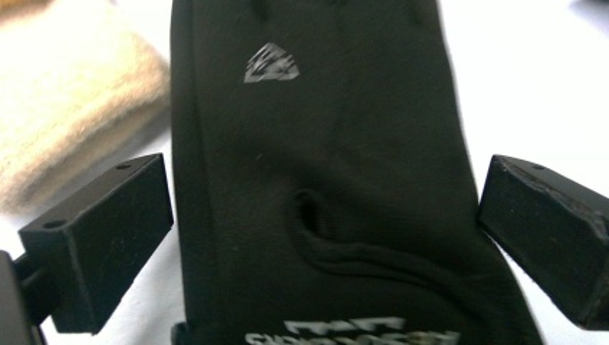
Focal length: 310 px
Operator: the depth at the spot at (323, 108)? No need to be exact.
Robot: 11 centimetres
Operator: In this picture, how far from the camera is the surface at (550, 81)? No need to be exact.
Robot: 14 centimetres
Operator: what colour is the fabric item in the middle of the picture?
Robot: it's black.
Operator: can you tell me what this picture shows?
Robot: a close-up of a dark piece of fabric with pale printed markings lies on a white surface between black gripper fingers, with a blurry tan item off to the upper left.
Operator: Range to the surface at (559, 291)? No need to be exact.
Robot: 7 centimetres
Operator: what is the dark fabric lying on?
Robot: it's lying on a white surface.
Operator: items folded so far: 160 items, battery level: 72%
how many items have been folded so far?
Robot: 160 items
